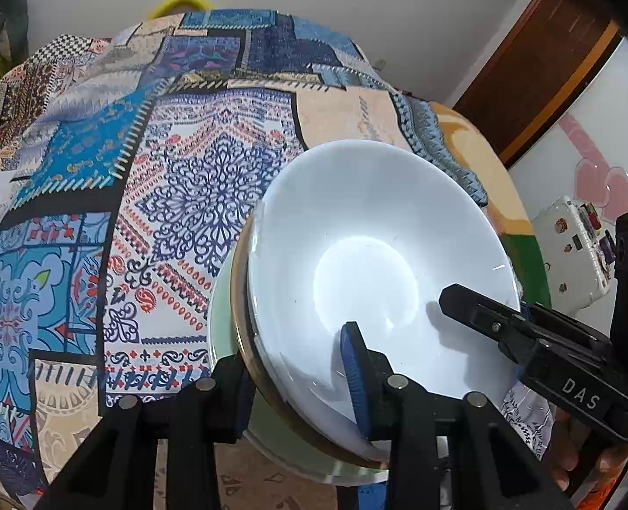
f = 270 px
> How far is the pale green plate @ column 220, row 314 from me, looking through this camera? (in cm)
The pale green plate @ column 220, row 314 sits about 12.4cm away.
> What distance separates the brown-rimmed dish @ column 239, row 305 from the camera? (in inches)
The brown-rimmed dish @ column 239, row 305 sits about 3.4in away.
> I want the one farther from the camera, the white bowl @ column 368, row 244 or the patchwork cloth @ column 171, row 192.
The patchwork cloth is more distant.
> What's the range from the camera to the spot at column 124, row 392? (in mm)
About 113mm from the camera.
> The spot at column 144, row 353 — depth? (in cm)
About 12.9cm.
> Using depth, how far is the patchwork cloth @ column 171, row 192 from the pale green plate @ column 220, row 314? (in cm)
My estimate is 11.8cm.
